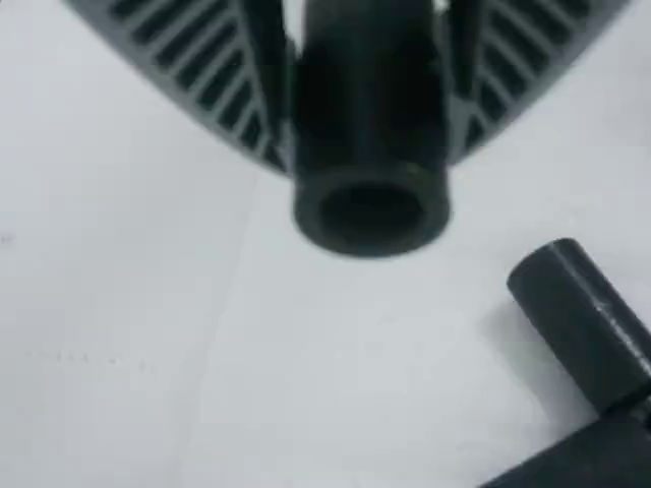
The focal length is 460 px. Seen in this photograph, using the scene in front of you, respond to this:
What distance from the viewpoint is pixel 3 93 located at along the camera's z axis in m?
0.194

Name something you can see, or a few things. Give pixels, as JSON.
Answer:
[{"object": "white sheet", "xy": [133, 337]}, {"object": "black sleeve", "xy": [371, 122]}]
